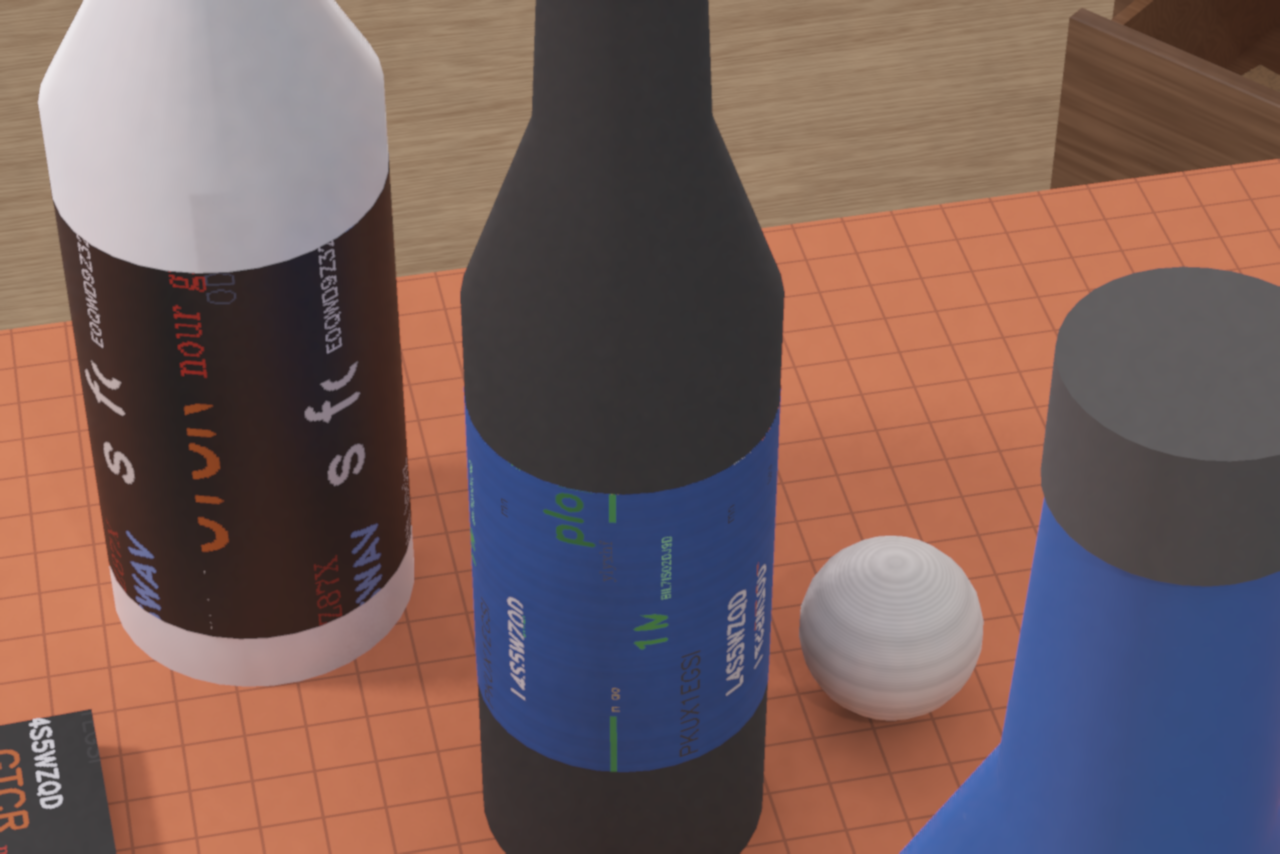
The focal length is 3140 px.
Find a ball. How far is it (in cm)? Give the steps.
Pixel: (891, 628)
Edges: (868, 539), (913, 716)
Size in pixels = √((913 − 868)² + (716 − 539)²) = 183 px
Physical size ≈ 3.9 cm
Depth = focal length × physical size ÷ size in pixels = 3140 × 3.9 ÷ 183 = 66.9 cm
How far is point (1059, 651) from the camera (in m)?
0.331
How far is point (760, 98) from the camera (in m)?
2.148
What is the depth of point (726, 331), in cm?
56.0
